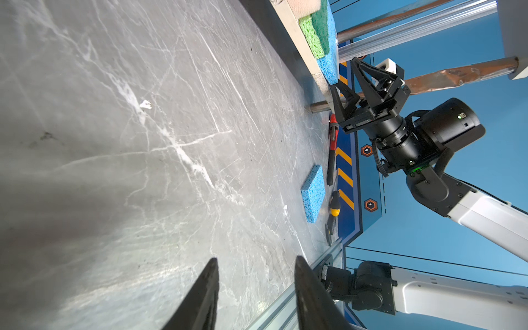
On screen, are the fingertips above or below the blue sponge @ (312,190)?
below
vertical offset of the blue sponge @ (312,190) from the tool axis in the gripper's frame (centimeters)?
13.0 centimeters down
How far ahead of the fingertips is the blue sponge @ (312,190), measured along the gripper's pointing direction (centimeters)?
approximately 24.9 centimeters
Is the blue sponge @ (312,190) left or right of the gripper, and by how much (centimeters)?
11.1 centimeters right
